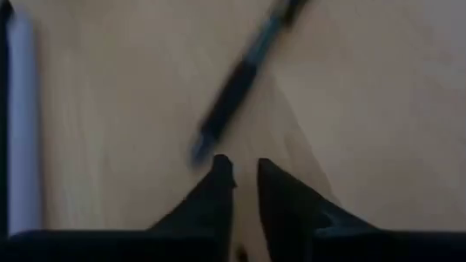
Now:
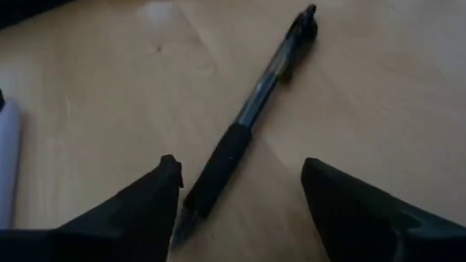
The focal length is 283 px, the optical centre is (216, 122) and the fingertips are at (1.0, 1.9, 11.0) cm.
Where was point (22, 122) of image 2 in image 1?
[36, 38]
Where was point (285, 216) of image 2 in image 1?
[283, 140]
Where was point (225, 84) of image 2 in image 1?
[236, 14]
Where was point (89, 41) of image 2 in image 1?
out of view
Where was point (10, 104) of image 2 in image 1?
[24, 19]
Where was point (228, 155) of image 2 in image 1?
[237, 89]
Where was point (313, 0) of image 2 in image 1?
out of view
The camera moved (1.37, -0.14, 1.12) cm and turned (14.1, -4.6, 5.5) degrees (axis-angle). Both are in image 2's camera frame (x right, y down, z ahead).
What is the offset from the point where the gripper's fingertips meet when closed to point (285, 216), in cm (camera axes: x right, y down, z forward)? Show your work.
Match in image 1: (283, 140)
Lens distortion: small
Corrected for the turn = (283, 140) rotated by (-14.1, 4.6, -5.5) degrees = (316, 205)
Parallax in x = 316 - 285 = 31 px
Pixels from centre = 316 - 216 = 100 px
Depth = (focal length * move right - pixels from centre * move ahead) / parallax = (283 * 1.37 - 100 * 1.12) / 31 = (387.71 - 112) / 31 = 275.71 / 31 = 8.9 cm
Right of the camera = (x - centre x) * depth / focal length = (285 - 216) * 8.9 / 283 = 2.2 cm
Down from the camera = (y - centre y) * depth / focal length = (216 - 122) * 8.9 / 283 = 3.0 cm
Offset = (right, down, depth) - fingertips = (2.2, 3.0, 8.9) - (1.0, 1.9, 11.0) = (1.2, 1.1, -2.1) cm
Is that point where the fingertips would close? yes
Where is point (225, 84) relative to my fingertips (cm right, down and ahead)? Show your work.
Match in image 1: (236, 14)
Lens distortion: small
Corrected for the turn = (236, 14) rotated by (-14.1, 4.6, -5.5) degrees = (250, 85)
Parallax in x = 250 - 225 = 25 px
Pixels from centre = 250 - 216 = 34 px
Depth = (focal length * move right - pixels from centre * move ahead) / parallax = (283 * 1.37 - 34 * 1.12) / 25 = (387.71 - 38.08) / 25 = 349.63 / 25 = 14.0 cm
Right of the camera = (x - centre x) * depth / focal length = (225 - 216) * 14.0 / 283 = 0.4 cm
Down from the camera = (y - centre y) * depth / focal length = (84 - 122) * 14.0 / 283 = -1.9 cm
Offset = (right, down, depth) - fingertips = (0.4, -1.9, 14.0) - (1.0, 1.9, 11.0) = (-0.6, -3.8, 3.0) cm
Is that point where the fingertips would close? no
